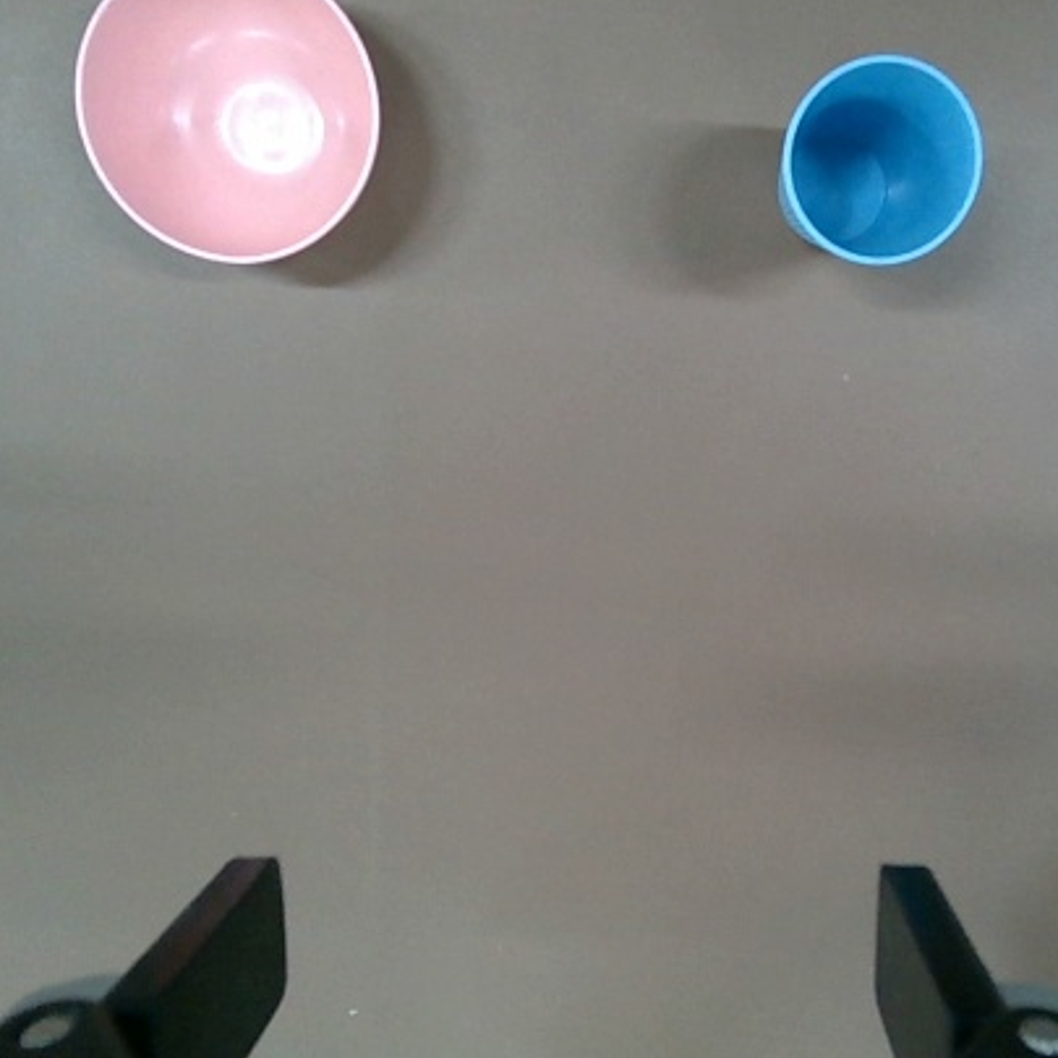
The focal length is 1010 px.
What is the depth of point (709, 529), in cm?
55.3
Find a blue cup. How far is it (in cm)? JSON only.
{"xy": [879, 173], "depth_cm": 50.9}
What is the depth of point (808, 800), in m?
0.589
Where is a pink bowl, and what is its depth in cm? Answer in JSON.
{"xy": [223, 77], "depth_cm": 48.3}
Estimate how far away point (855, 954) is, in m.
0.611
